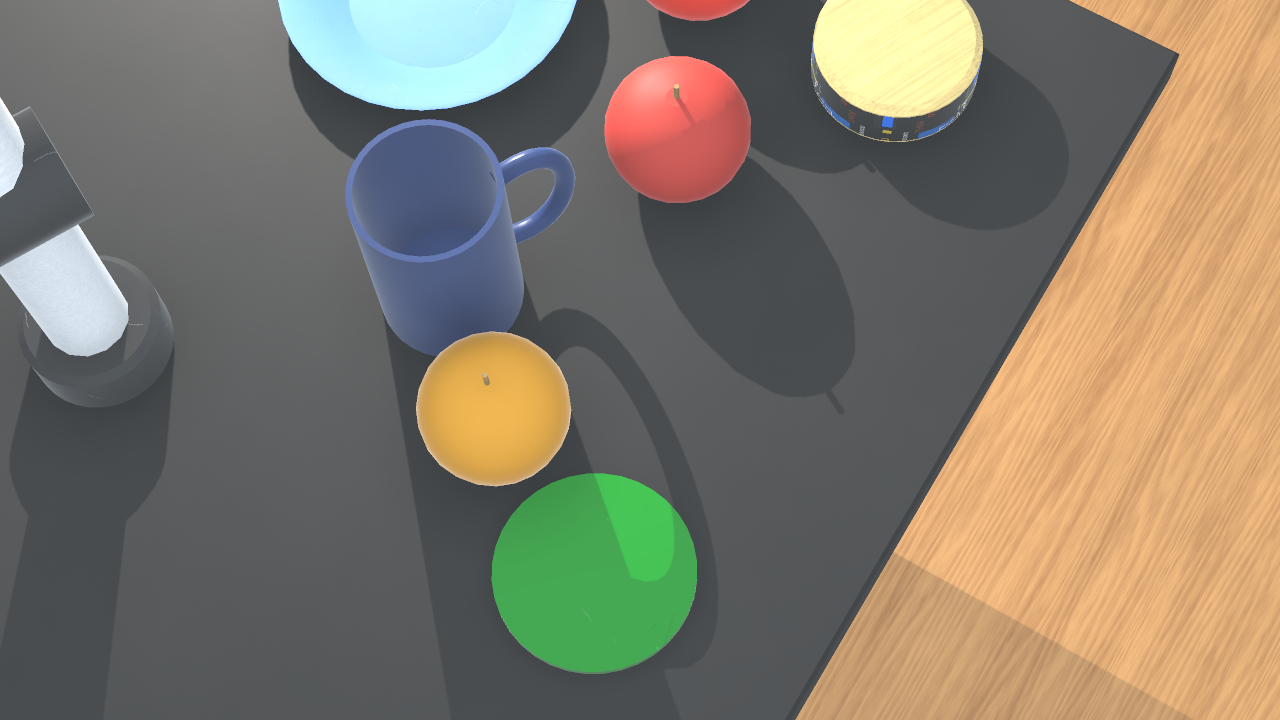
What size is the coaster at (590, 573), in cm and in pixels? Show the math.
Actual size ≈ 9.6 cm
Opposite edges: (492, 573), (696, 573)
Size in pixels = 696 - 492 = 204 px
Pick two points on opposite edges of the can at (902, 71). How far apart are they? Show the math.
Actual size ≈ 8.3 cm
Opposite edges: (811, 71), (978, 71)
Size in pixels = 978 - 811 = 167 px
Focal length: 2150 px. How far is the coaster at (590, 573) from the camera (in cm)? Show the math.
Distance = focal length · actual size / size in pixels = 2150 · 9.6 / 204 = 101.2 cm
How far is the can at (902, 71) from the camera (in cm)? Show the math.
Distance = focal length · actual size / size in pixels = 2150 · 8.3 / 167 = 106.9 cm
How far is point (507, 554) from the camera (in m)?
1.011
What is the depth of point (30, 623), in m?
1.010
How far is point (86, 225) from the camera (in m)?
1.087
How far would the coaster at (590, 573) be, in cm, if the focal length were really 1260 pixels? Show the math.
Distance = focal length · actual size / size in pixels = 1260 · 9.6 / 204 = 59.3 cm
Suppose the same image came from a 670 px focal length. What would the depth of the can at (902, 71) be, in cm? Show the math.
Distance = focal length · actual size / size in pixels = 670 · 8.3 / 167 = 33.3 cm
